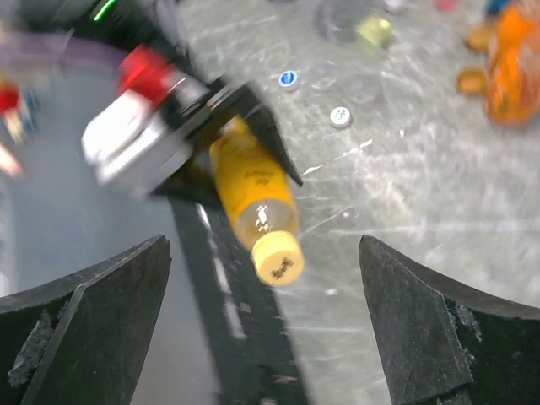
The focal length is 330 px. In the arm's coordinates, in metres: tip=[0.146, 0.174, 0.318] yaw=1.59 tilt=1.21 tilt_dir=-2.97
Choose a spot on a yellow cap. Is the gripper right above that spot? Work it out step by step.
Yellow cap: at (276, 253)
Where the gripper would land: (306, 259)
Offset right in the picture ≈ -0.014 m
Offset up in the picture ≈ 0.002 m
Picture right, in the arm's axes = (cos(yaw), sin(yaw)) = (cos(1.59), sin(1.59)) = (-0.019, 1.000)
Picture up, in the arm's axes = (-sin(yaw), cos(yaw)) = (-1.000, -0.019)
Move = offset right × picture right + offset up × picture up = -0.014 × (-0.019, 1.000) + 0.002 × (-1.000, -0.019) = (-0.002, -0.014) m
Goal = tip + move = (0.146, 0.174) + (-0.002, -0.014) = (0.144, 0.160) m
Length of the move = √((-0.002)² + (-0.014)²) = 0.014 m
Lined up (within 0.02 m)? 0.014 < 0.02, so yes
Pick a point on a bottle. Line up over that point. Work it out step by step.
Bottle: at (251, 181)
Where the gripper would land: (306, 259)
Offset right in the picture ≈ -0.045 m
Offset up in the picture ≈ 0.061 m
Picture right, in the arm's axes = (cos(yaw), sin(yaw)) = (cos(1.59), sin(1.59)) = (-0.019, 1.000)
Picture up, in the arm's axes = (-sin(yaw), cos(yaw)) = (-1.000, -0.019)
Move = offset right × picture right + offset up × picture up = -0.045 × (-0.019, 1.000) + 0.061 × (-1.000, -0.019) = (-0.060, -0.046) m
Goal = tip + move = (0.146, 0.174) + (-0.060, -0.046) = (0.086, 0.128) m
Length of the move = √((-0.060)² + (-0.046)²) = 0.076 m
Lined up already (within 0.02 m)? 0.076 ≥ 0.02, so no
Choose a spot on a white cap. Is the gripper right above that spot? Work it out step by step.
White cap: at (340, 116)
Where the gripper would land: (306, 259)
Offset right in the picture ≈ -0.017 m (measured in the arm's xy plane; from this camera angle, the point appears right of the landing spot)
Offset up in the picture ≈ 0.244 m
Picture right, in the arm's axes = (cos(yaw), sin(yaw)) = (cos(1.59), sin(1.59)) = (-0.019, 1.000)
Picture up, in the arm's axes = (-sin(yaw), cos(yaw)) = (-1.000, -0.019)
Move = offset right × picture right + offset up × picture up = -0.017 × (-0.019, 1.000) + 0.244 × (-1.000, -0.019) = (-0.244, -0.022) m
Goal = tip + move = (0.146, 0.174) + (-0.244, -0.022) = (-0.098, 0.152) m
Length of the move = √((-0.244)² + (-0.022)²) = 0.245 m
Lined up (within 0.02 m)? 0.245 ≥ 0.02, so no
